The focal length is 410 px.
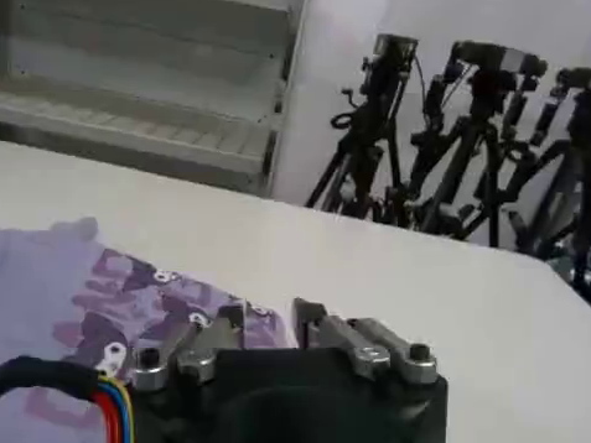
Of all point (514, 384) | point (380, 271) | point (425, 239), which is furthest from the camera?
point (425, 239)

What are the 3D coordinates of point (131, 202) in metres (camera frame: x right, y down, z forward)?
(-0.209, -0.024, 0.507)

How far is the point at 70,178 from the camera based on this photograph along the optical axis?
1.731 ft

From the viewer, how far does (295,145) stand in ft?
4.35

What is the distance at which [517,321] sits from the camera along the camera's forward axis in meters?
0.46

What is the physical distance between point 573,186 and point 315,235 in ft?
3.02

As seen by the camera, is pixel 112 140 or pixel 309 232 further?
pixel 112 140

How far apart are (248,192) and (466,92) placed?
74.3cm

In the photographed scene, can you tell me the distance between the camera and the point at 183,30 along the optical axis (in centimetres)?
121.4

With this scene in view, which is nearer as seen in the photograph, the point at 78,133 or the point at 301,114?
the point at 78,133

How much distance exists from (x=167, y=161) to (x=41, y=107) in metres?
0.38

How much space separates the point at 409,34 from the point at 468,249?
1.06 metres

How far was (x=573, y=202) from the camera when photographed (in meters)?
1.15

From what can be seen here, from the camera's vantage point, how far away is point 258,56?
4.059ft

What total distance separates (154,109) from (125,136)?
27.4cm

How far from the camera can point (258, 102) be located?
128.6cm

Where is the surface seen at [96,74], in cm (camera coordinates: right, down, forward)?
(-64.2, -47.1, 127.0)

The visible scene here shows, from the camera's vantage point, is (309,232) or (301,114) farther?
(301,114)

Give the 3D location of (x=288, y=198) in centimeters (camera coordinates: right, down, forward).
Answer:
(-2.9, -7.7, 140.1)

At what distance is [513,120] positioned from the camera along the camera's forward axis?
1.19m

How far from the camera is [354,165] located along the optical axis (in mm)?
1034

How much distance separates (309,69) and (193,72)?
0.36 m

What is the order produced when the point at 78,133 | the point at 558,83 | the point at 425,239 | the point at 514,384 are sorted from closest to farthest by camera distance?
the point at 514,384 < the point at 425,239 < the point at 78,133 < the point at 558,83
